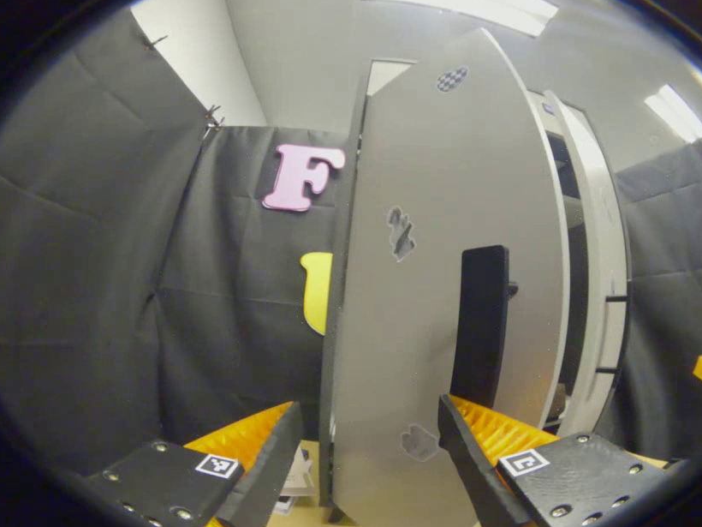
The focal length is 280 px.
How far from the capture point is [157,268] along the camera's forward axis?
80.8 centimetres

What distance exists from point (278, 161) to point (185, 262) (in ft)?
1.974

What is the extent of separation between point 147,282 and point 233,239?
0.371 metres

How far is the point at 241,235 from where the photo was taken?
3.163 feet

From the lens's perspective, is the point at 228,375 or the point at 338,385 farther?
the point at 228,375

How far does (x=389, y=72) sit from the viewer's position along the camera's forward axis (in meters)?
0.449

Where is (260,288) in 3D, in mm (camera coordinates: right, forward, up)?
(-325, 943, -100)

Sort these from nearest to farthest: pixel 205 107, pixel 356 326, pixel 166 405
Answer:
pixel 356 326 < pixel 166 405 < pixel 205 107

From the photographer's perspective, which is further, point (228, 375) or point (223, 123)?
point (223, 123)

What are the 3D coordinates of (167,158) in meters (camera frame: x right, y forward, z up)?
(-0.697, 0.794, 0.451)

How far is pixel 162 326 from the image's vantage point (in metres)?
0.791

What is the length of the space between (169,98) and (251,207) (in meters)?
0.653

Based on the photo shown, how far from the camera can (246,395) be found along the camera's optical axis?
0.837m

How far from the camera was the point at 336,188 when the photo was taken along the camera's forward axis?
109.8 cm

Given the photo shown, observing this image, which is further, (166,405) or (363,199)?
(166,405)

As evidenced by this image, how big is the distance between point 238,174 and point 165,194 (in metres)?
0.320

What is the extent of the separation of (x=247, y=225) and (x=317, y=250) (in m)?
0.288

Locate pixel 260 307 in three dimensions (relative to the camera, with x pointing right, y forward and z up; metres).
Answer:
(-0.322, 0.927, -0.175)

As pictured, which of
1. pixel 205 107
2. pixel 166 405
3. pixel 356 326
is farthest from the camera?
pixel 205 107

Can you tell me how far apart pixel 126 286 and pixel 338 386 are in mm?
771

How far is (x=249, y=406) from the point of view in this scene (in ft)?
2.717

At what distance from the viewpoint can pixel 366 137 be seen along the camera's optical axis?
0.398 m

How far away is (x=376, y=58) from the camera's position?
1.528 ft
